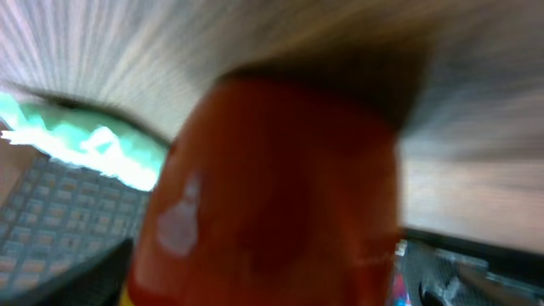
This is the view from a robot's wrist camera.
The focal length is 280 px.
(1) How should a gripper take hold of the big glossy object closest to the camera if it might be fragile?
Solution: Gently, by its opposite sides
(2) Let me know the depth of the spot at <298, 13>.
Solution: It's 1.6 inches away.
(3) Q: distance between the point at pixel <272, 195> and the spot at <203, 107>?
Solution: Somewhere around 1.1 inches.
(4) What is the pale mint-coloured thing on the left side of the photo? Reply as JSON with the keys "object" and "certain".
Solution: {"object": "shiny pale green item, too blurry to identify", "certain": false}
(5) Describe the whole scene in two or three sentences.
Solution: A blurry close-up shows a shiny reddish-brown object filling the lower middle of the view, with a brownish, streaky surface behind it. On the left there is a pale green, shiny item above a grey area with a grid pattern. Dark, indistinct shapes lie along the lower right edge.
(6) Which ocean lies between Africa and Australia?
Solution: The Indian Ocean
